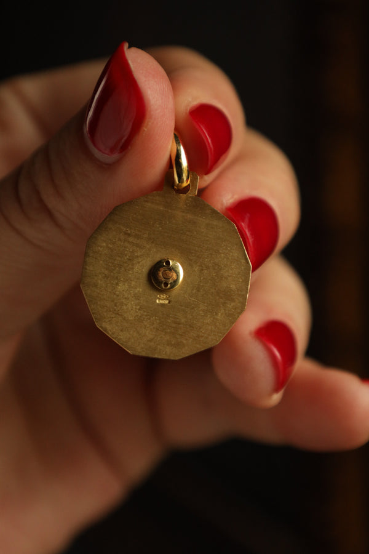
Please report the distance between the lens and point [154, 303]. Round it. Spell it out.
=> Twelve centimetres
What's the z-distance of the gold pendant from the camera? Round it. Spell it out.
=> Twelve centimetres
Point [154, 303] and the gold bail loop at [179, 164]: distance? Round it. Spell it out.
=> Two centimetres
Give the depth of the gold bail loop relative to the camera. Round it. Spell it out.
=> Twelve centimetres
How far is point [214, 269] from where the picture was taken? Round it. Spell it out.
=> Twelve centimetres
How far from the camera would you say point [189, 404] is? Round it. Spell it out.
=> Eighteen centimetres
